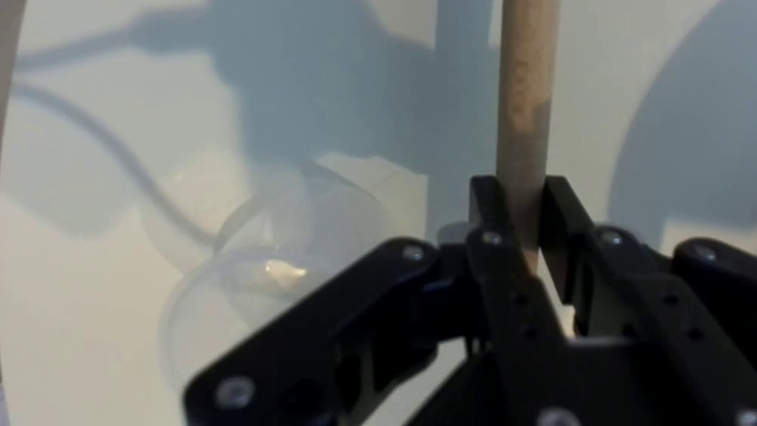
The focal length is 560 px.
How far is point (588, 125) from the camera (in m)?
0.196
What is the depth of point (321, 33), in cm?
19.0
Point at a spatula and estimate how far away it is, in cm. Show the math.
Position in the image: (529, 16)
Edges: (500, 71), (554, 74)
Apparent size = √((554 − 500)² + (74 − 71)²) = 54 px
True size ≈ 1.4 cm
Depth = focal length × true size / apparent size = 560 × 1.4 / 54 = 14.5 cm
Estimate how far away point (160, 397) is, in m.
0.249
